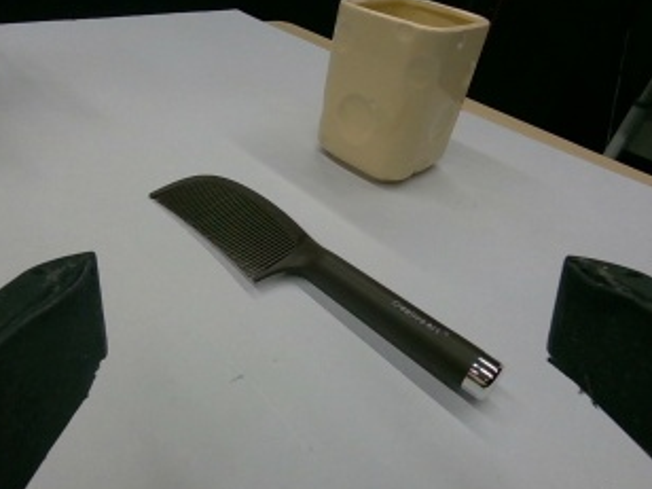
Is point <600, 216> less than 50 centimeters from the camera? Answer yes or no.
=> yes
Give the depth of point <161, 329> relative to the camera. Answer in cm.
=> I'd say 21 centimeters.
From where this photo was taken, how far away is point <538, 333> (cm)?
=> The depth is 25 centimeters.
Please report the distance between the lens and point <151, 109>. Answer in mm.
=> I'd say 382 millimeters.
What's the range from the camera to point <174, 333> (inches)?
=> It's about 8 inches away.
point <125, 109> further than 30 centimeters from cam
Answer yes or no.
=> yes
